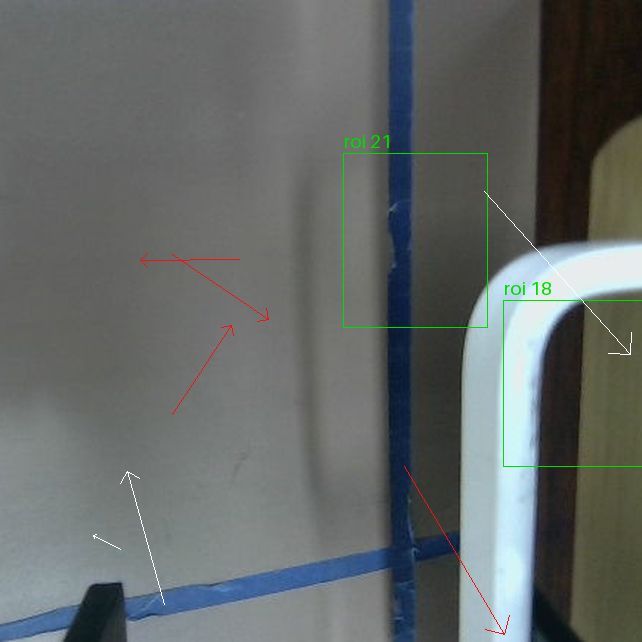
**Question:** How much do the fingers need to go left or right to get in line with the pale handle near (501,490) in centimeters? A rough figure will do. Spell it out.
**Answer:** right by four centimetres

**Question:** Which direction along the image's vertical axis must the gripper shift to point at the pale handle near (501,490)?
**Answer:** up

